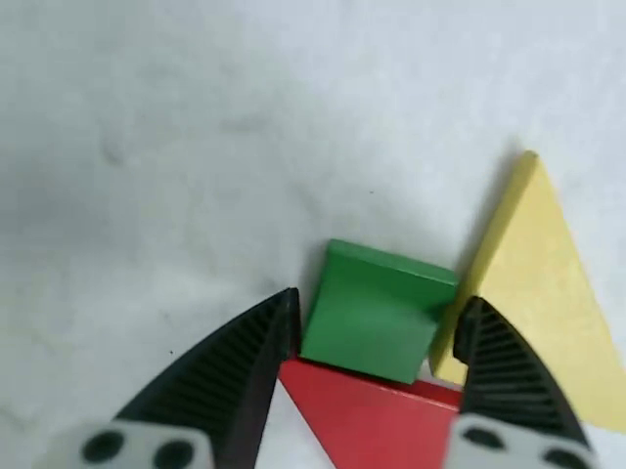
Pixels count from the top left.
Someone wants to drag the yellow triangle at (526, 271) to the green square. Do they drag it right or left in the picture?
left

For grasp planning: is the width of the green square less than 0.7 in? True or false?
false

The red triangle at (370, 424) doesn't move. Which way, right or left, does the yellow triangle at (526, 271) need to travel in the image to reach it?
left

